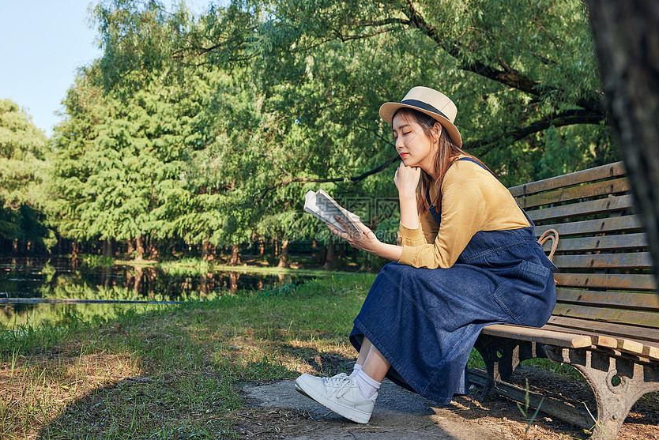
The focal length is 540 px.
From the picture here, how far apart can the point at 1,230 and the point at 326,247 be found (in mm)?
19693

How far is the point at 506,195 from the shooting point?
270 centimetres

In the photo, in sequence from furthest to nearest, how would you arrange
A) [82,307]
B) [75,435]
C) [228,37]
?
1. [228,37]
2. [82,307]
3. [75,435]

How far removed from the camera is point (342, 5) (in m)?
7.45

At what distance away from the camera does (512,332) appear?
2229mm

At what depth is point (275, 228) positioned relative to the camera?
17227mm

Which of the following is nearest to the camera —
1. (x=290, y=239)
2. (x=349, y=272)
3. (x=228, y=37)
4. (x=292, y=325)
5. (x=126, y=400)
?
(x=126, y=400)

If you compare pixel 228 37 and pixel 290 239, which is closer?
pixel 228 37

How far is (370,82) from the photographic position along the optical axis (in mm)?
9089

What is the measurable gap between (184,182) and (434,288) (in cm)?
1549

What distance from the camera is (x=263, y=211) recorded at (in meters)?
12.5

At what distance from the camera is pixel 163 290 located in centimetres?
1166

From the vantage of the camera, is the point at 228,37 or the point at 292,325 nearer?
the point at 292,325

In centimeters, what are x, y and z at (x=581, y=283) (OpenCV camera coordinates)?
(147, 37, 313)

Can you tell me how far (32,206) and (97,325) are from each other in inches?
1294

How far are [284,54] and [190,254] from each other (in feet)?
92.8

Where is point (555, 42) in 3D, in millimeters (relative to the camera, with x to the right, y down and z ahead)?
(3096, -2440, 7348)

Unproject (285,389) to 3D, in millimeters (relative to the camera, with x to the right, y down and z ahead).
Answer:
(-267, 1032, 3262)

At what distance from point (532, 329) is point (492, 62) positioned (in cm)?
577

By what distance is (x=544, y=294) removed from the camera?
2.57 metres

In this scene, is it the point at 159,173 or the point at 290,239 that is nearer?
the point at 290,239

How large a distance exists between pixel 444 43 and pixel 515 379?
196 inches

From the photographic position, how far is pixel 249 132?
11.4 m
